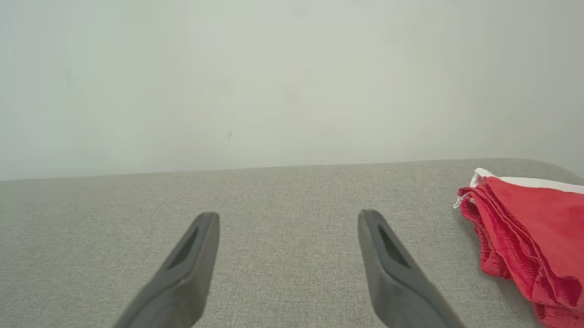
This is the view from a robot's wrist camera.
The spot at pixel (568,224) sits 0.26m from the camera.
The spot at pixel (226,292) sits 0.26m from the camera.
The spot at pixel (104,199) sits 0.43m from the camera.
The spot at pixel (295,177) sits 0.44m from the camera.
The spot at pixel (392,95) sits 0.59m from the camera.
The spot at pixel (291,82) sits 0.60m from the camera.
